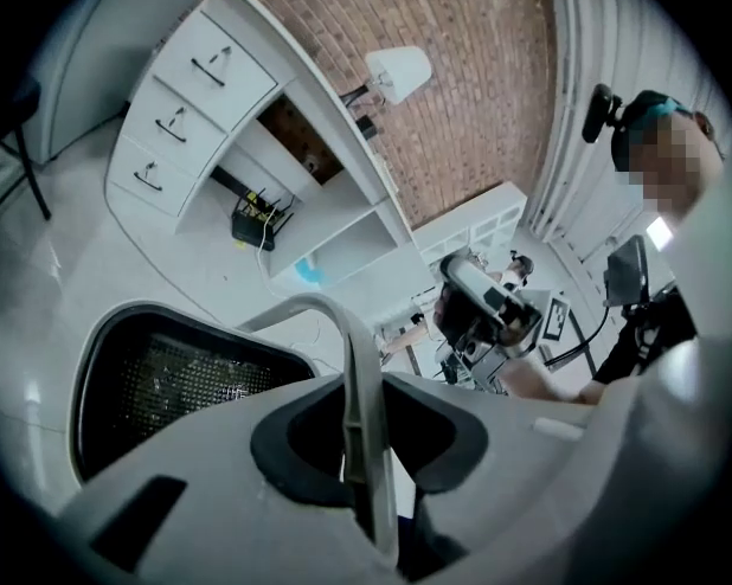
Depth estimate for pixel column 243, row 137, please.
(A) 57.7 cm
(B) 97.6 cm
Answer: (A) 57.7 cm
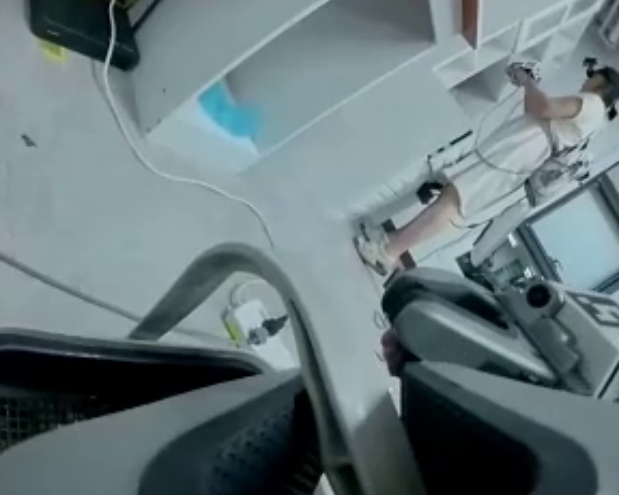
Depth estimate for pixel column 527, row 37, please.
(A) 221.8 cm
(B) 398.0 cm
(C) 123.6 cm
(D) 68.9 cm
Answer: (C) 123.6 cm
